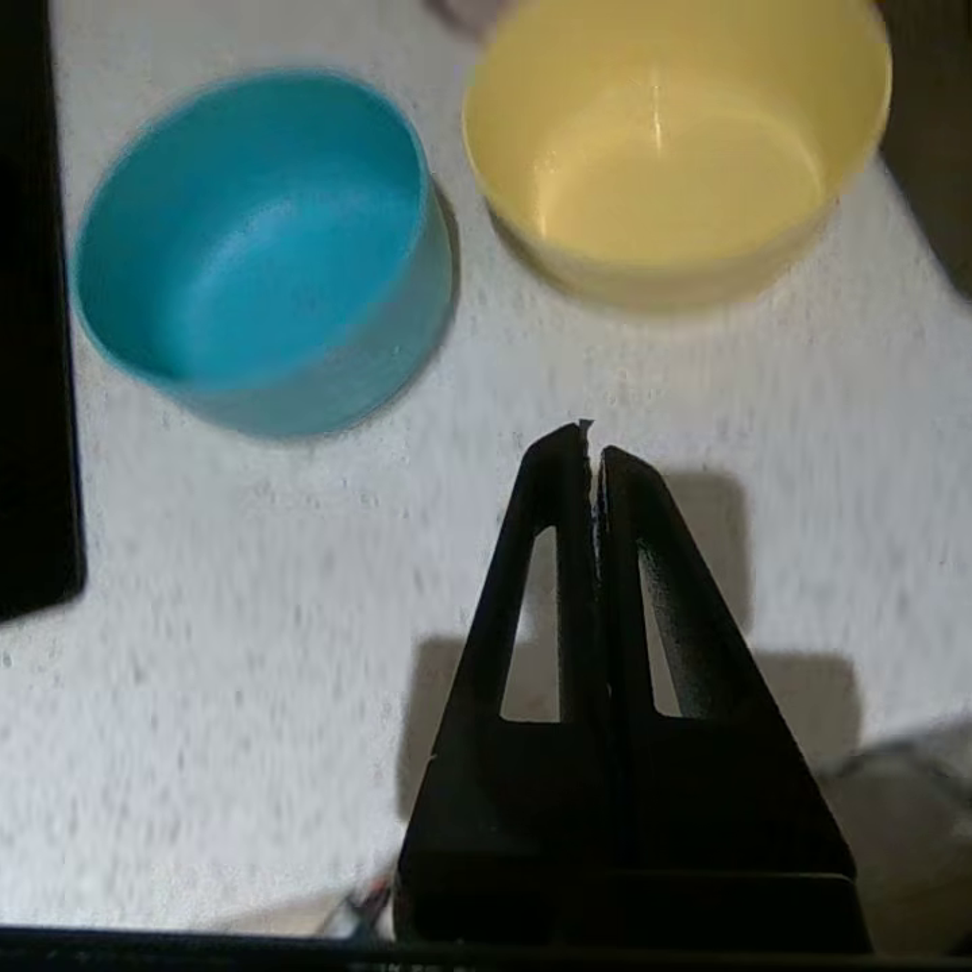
Wider than 81mm? I mean the blue bowl near (x=269, y=251). Return a boolean.
true
